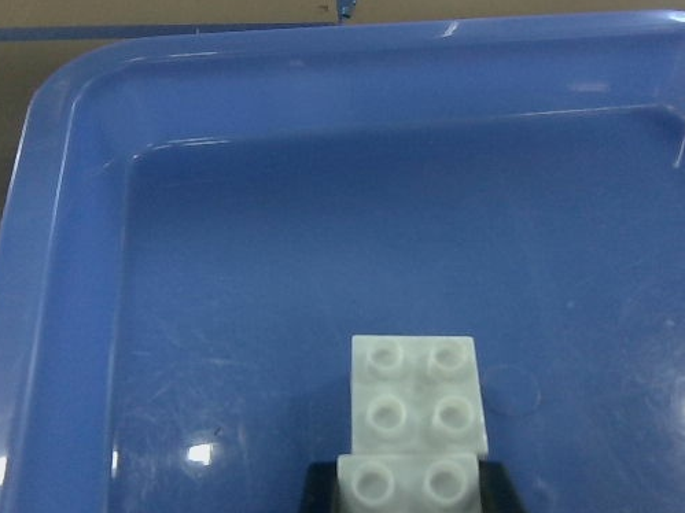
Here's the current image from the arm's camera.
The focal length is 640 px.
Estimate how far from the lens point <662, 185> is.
23.2 cm.
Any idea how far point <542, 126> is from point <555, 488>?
14.5 cm.
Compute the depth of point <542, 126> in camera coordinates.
25.2 cm.
